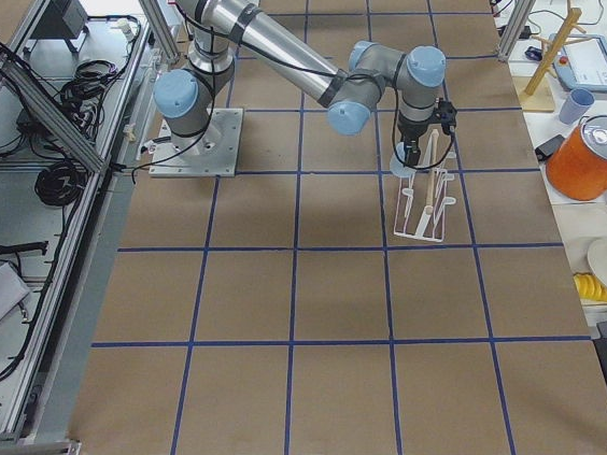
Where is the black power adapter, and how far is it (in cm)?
(540, 153), 126.1 cm
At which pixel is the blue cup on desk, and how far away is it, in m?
(579, 100), 1.308 m
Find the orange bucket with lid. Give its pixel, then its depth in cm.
(586, 159), 107.8 cm
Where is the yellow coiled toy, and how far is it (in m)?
(588, 287), 1.041 m
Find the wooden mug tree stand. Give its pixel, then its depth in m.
(537, 86), 1.419 m
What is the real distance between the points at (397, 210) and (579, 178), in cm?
52.8
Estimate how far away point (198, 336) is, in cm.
95.3
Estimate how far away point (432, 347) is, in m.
0.936
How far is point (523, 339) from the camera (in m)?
0.943
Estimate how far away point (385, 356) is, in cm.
92.9
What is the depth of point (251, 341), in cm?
94.7
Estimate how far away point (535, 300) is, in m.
0.987
